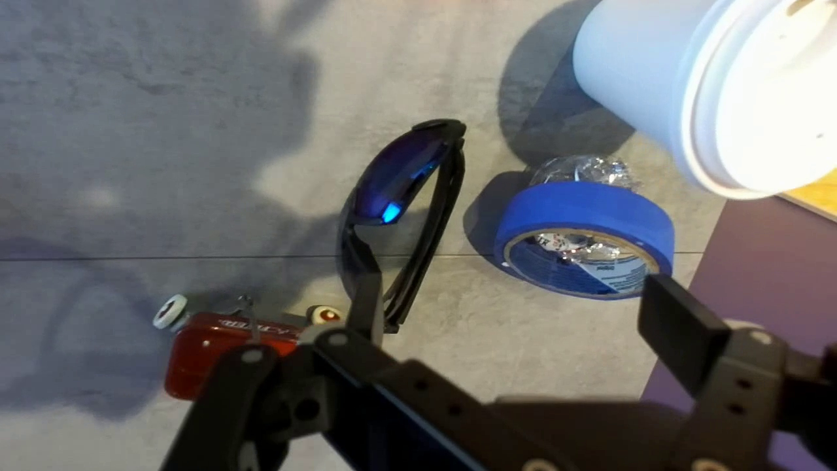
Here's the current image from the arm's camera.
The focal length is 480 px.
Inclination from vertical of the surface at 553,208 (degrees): 18
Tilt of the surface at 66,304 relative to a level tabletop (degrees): 0
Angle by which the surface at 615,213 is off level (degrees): 49
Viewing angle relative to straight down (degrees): 30
